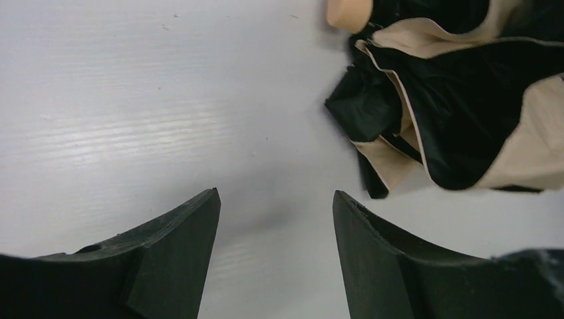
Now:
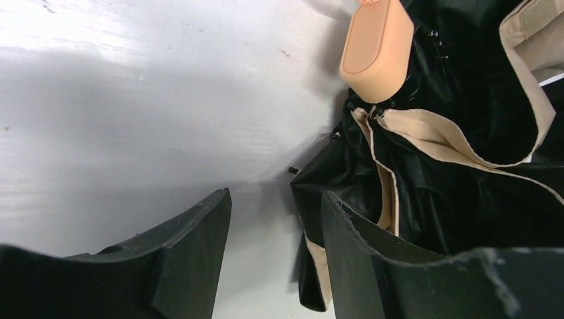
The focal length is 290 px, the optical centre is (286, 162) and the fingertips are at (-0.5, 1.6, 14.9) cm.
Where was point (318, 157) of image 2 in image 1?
[341, 83]
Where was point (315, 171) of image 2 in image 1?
[342, 91]
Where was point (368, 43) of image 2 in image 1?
out of view
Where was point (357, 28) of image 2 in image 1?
out of view
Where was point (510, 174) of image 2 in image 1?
[501, 39]
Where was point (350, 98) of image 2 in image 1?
[350, 37]
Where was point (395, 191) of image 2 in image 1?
[401, 86]
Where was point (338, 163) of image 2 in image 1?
[356, 80]
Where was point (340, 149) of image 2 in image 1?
[356, 73]
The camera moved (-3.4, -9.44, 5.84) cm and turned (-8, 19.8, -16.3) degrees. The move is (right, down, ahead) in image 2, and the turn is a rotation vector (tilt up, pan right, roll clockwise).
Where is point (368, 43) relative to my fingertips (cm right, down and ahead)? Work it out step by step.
Match in image 1: out of view, so can't triangulate
Depth by eye ≈ 14.2 cm
Right of the camera = (x - centre x) × depth / focal length = (368 - 286) × 14.2 / 290 = 4.0 cm
Down from the camera = (y - centre y) × depth / focal length = (43 - 162) × 14.2 / 290 = -5.8 cm
Offset = (right, down, depth) - fingertips = (4.0, -5.8, 14.2) - (-0.5, 1.6, 14.9) = (4.5, -7.4, -0.7) cm
Between the fingers? no
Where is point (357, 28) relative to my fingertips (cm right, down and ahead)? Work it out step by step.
Match in image 1: out of view, so can't triangulate
Depth by eye ≈ 15.1 cm
Right of the camera ≈ 3.8 cm
Down from the camera ≈ -7.1 cm
Offset = (right, down, depth) - fingertips = (3.8, -7.1, 15.1) - (-0.5, 1.6, 14.9) = (4.3, -8.7, 0.2) cm
Between the fingers? no
